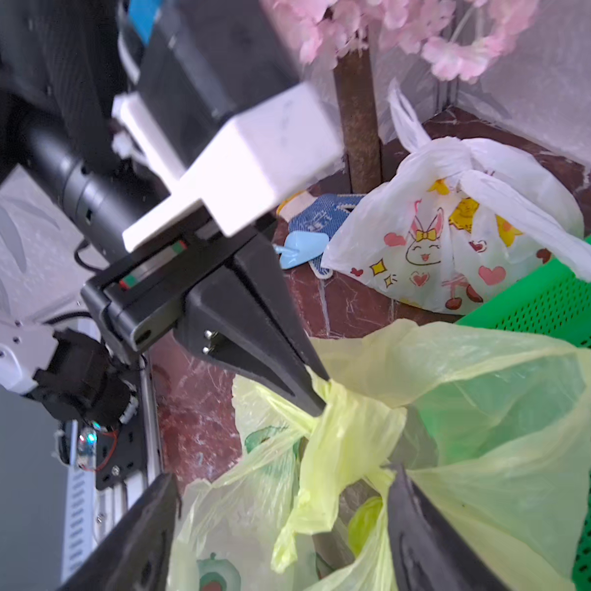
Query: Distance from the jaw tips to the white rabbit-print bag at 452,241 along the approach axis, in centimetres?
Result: 30.4 centimetres
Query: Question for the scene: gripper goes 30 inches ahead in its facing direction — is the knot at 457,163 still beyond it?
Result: Nope
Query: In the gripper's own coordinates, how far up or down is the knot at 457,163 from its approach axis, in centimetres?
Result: Up by 5.0 centimetres
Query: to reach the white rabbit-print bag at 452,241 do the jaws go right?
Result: Yep
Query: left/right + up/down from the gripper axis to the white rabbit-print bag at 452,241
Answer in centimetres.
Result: Right by 19.4 centimetres, then down by 2.8 centimetres
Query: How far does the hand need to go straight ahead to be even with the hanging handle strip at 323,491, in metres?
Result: 0.031 metres
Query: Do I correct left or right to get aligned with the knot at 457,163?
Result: Right
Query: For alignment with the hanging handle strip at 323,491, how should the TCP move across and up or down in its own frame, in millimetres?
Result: Right by 18 millimetres, then down by 46 millimetres
